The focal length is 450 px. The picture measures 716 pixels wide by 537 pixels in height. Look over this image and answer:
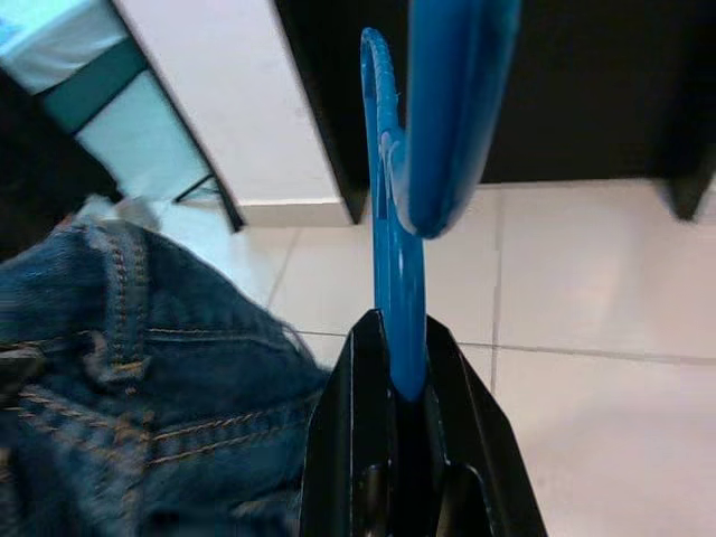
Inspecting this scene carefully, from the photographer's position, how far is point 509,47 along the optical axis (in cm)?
6.0

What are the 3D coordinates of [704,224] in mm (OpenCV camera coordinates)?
(683, -76, 888)

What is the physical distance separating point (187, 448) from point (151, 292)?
51 millimetres

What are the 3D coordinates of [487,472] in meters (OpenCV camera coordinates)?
(0.018, 0.029, 0.063)

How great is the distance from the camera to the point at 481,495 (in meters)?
0.061

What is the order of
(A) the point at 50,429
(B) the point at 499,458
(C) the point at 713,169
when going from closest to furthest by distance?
(B) the point at 499,458, (A) the point at 50,429, (C) the point at 713,169

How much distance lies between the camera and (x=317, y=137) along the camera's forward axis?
955 mm

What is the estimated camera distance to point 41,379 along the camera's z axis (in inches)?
5.41

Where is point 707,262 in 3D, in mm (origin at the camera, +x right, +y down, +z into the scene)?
(656, -1, 844)

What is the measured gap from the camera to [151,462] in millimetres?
138

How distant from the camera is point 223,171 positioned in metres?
1.099

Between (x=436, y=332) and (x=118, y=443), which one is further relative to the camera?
(x=118, y=443)

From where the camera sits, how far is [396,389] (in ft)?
0.245

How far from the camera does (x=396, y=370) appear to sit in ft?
0.247

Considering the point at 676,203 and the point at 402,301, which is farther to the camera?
the point at 676,203

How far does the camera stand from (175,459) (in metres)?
0.141

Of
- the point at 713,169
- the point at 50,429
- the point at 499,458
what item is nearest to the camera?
the point at 499,458

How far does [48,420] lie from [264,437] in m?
0.065

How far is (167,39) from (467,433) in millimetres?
997

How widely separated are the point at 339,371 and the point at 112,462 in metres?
0.100

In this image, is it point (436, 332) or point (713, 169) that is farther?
point (713, 169)
